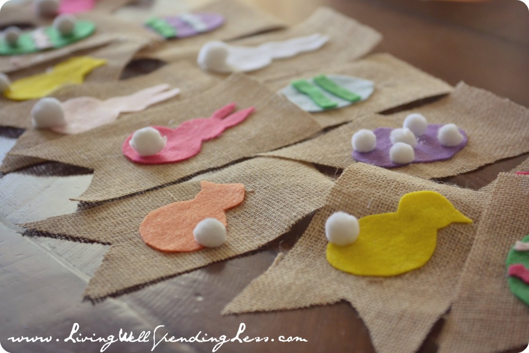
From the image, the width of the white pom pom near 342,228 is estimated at 2.1 centimetres.
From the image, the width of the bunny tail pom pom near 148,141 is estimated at 2.1 centimetres.
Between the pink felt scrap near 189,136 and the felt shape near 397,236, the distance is 19.4 centimetres.
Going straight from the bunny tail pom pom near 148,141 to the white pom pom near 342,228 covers 16.9 centimetres.
